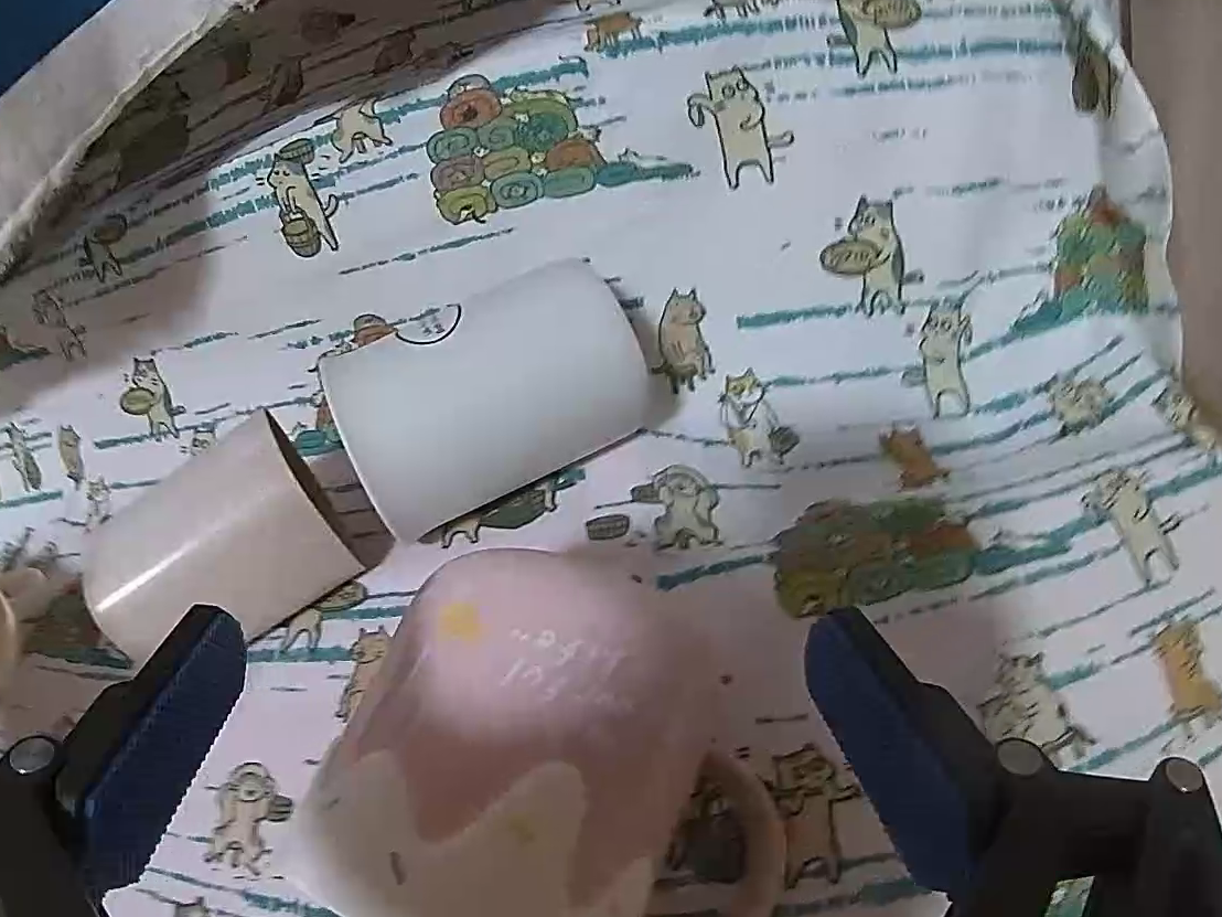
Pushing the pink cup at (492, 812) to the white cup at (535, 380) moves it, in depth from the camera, farther
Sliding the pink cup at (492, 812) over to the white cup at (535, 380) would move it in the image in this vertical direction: up.
